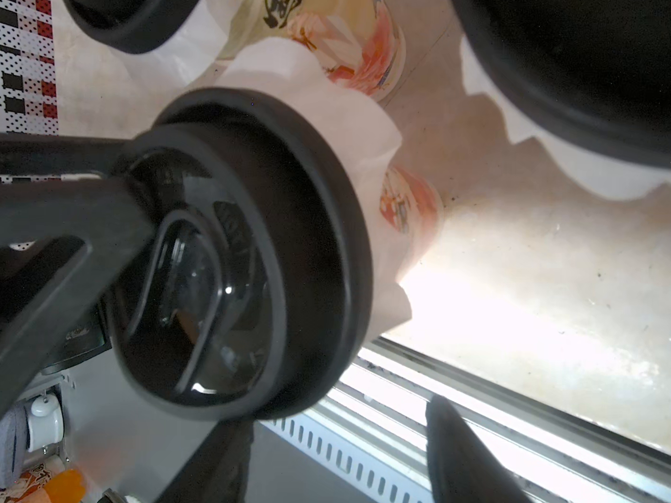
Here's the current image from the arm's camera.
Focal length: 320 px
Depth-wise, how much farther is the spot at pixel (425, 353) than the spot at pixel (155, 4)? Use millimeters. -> 159 mm
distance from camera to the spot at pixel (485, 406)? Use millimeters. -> 230 mm
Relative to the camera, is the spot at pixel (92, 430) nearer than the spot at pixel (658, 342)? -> no
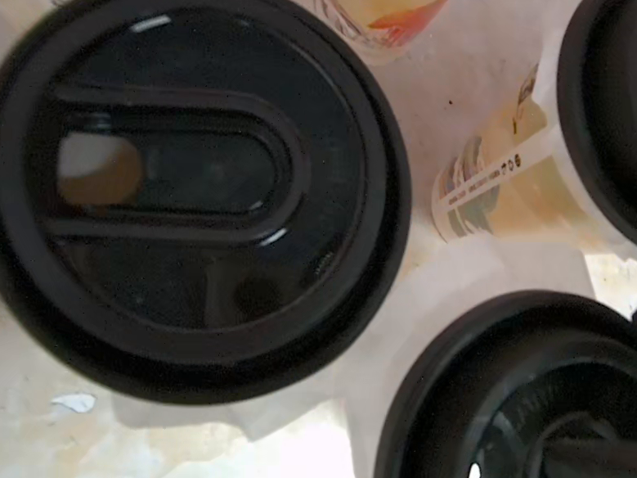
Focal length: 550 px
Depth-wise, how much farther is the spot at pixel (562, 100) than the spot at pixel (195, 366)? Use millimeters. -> 33 mm
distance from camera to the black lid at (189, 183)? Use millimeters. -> 119 mm
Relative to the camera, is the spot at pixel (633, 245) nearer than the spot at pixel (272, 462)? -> yes
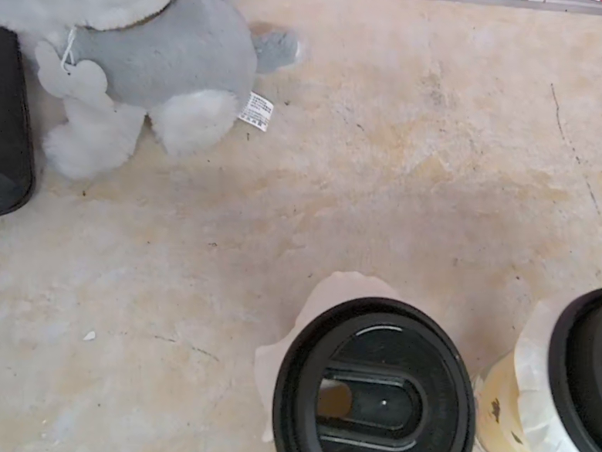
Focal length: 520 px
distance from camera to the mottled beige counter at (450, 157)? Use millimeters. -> 476 mm
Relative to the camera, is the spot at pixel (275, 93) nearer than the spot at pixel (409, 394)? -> no
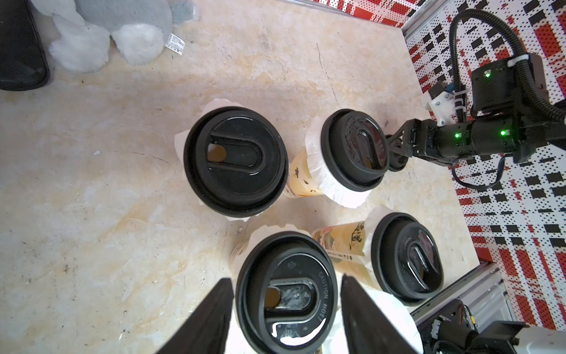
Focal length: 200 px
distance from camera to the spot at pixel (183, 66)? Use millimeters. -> 347 mm
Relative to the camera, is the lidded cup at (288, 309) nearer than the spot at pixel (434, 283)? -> yes
